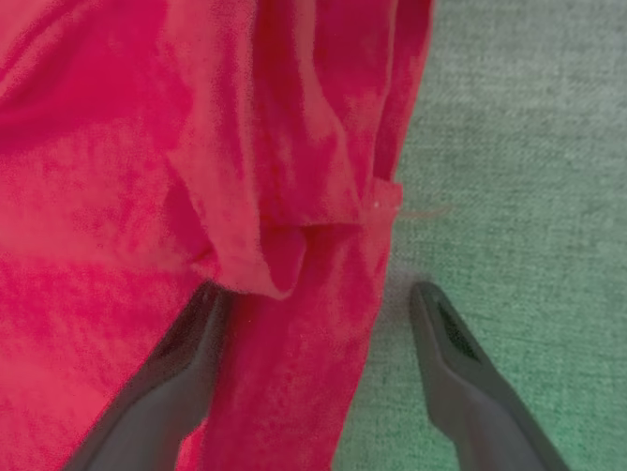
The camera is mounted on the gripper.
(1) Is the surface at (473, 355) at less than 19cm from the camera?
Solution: Yes
